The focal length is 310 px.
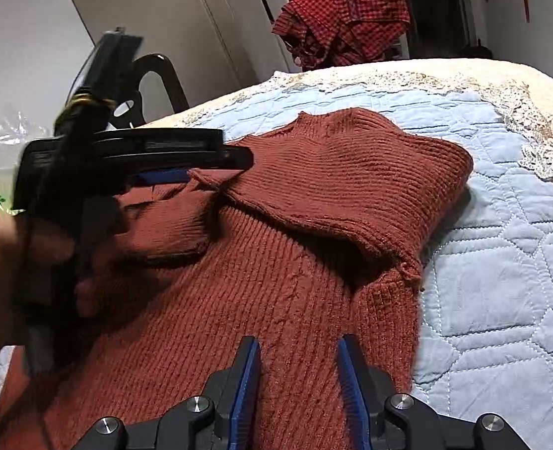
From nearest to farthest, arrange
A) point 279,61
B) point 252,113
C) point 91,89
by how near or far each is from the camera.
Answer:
1. point 91,89
2. point 252,113
3. point 279,61

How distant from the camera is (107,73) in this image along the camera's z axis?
141 mm

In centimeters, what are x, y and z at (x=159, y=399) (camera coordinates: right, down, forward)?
(-5.7, 7.9, 11.8)

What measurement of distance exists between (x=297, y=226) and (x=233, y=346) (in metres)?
0.068

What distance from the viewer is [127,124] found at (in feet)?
2.701

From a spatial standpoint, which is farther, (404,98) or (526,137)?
(404,98)

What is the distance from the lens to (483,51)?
2.211m

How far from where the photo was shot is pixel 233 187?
0.216 meters

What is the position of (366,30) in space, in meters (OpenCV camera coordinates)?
(0.271, -0.645, 0.816)

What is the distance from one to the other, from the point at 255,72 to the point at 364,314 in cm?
107.0

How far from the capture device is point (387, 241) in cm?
11.9

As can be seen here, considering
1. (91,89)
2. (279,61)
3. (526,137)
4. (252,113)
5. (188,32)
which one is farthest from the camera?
(279,61)

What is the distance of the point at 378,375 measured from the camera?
0.274 feet

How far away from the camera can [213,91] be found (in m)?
1.072

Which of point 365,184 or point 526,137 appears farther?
point 526,137

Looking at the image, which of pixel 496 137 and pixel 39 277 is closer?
pixel 39 277

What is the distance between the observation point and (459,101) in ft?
0.810

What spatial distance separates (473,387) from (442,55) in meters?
3.491

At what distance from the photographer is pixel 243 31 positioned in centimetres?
93.1

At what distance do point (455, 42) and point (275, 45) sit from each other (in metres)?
2.473

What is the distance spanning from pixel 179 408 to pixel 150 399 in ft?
0.226

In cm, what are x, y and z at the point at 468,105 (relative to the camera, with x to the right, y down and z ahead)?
(18.0, -12.3, 23.6)

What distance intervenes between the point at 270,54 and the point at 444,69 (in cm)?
97.8
